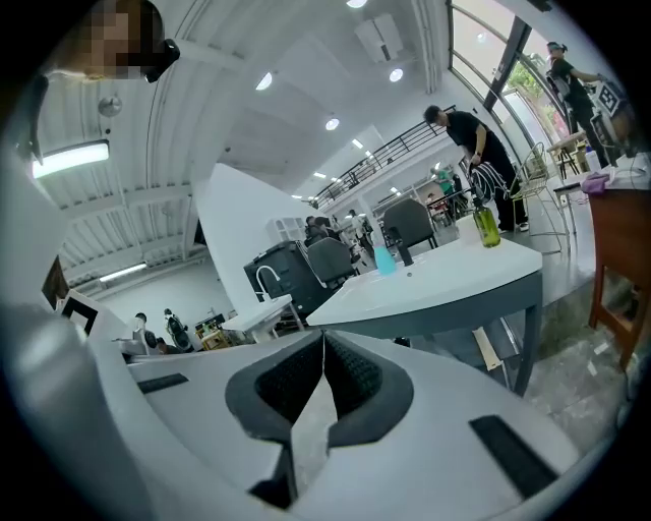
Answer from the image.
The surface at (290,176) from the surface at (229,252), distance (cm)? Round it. 683 cm
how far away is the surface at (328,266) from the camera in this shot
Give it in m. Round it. 1.53 m
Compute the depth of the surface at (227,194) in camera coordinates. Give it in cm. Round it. 264 cm
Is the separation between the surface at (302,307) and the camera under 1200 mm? Nope
